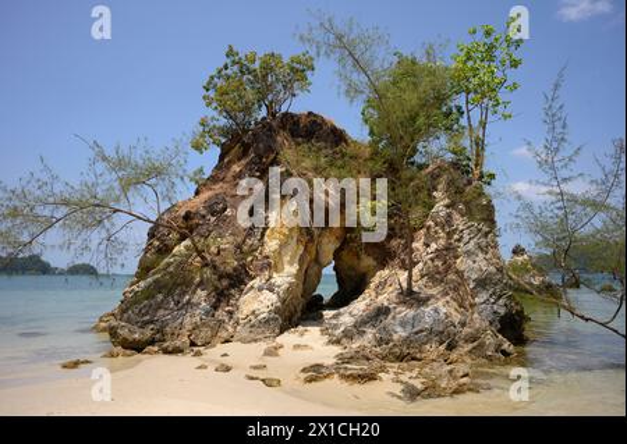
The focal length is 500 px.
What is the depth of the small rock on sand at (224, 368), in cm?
968.0
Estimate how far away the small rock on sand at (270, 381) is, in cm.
880.5
